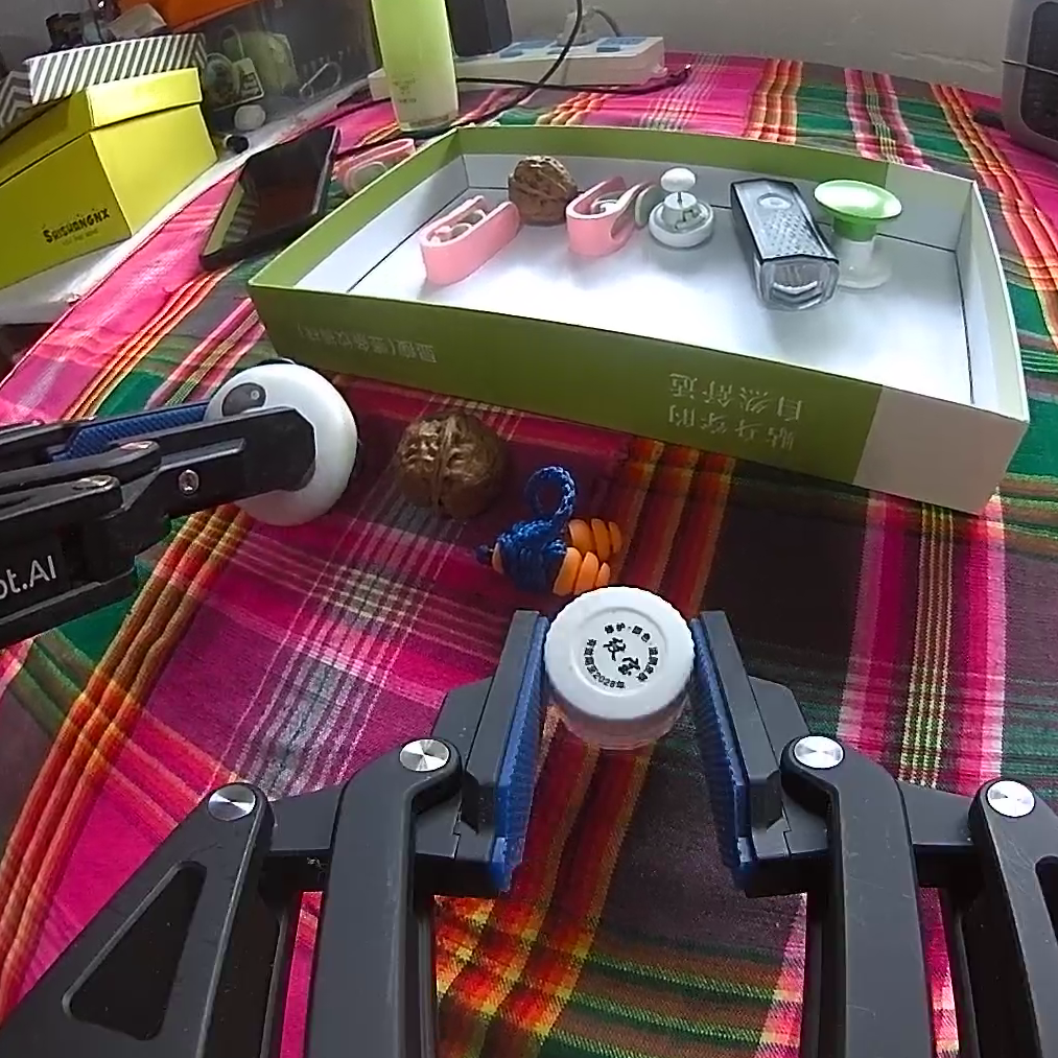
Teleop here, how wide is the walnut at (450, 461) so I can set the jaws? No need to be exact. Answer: I'd say 3cm.
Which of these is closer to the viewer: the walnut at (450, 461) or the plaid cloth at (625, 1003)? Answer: That's the plaid cloth.
